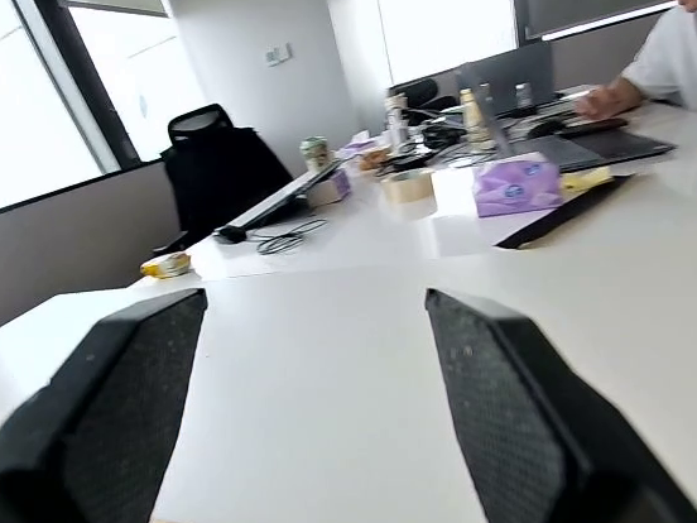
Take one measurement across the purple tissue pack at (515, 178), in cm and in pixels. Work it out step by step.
Physical size ≈ 8.1 cm
Edge pixels: (513, 157), (520, 212)
Size in the image = sqrt((520 - 513)^2 + (212 - 157)^2) = 55 px
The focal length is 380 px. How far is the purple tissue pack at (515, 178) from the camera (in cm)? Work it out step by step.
Depth = focal length * physical size / size in the image = 380 * 8.1 / 55 = 56.0 cm
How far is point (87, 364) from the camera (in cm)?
6.4
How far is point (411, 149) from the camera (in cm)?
119.8
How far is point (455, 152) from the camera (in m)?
1.090
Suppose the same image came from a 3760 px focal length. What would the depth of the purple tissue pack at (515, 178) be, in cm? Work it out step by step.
Depth = focal length * physical size / size in the image = 3760 * 8.1 / 55 = 553.7 cm
